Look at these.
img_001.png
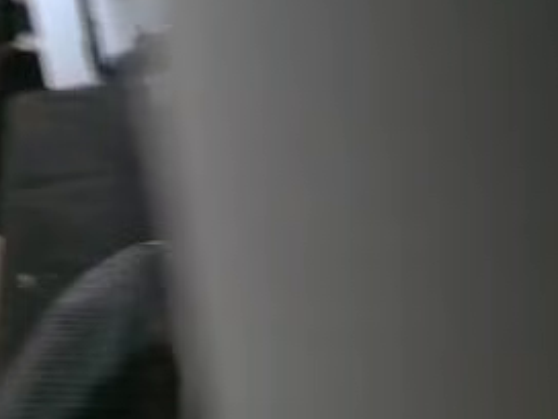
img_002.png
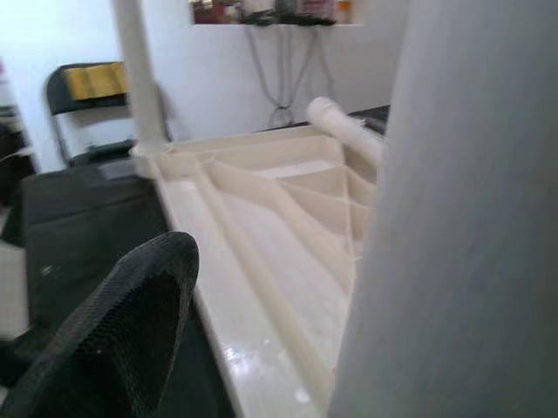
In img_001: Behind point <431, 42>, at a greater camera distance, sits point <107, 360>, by 2.2 centimeters.
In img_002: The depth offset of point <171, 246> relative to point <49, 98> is -83.1 centimeters.
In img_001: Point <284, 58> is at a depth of 4.7 centimeters.
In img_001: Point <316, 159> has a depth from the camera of 5.0 centimeters.
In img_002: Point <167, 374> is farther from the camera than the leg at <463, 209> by 2.6 centimeters.
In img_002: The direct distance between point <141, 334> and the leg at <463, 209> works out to 6.0 centimeters.
